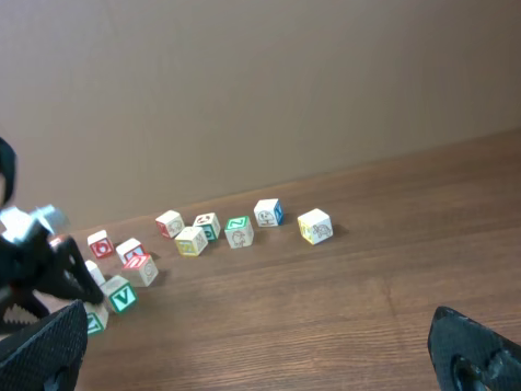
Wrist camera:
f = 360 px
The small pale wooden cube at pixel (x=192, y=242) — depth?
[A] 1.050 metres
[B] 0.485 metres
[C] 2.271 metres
B
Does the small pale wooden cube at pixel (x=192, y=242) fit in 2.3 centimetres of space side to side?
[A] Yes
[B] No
B
